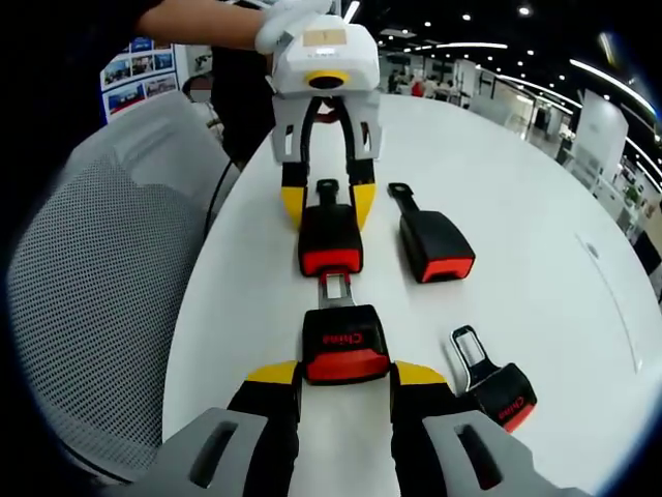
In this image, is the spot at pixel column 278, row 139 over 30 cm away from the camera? No
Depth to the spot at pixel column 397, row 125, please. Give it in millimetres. 508 mm or so.
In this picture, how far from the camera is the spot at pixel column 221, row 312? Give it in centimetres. 15.8 cm.
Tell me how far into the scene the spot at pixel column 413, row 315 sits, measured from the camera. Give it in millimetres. Somewhere near 155 mm.
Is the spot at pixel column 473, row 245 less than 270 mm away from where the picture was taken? Yes
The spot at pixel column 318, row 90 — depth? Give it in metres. Estimated at 0.128 m.
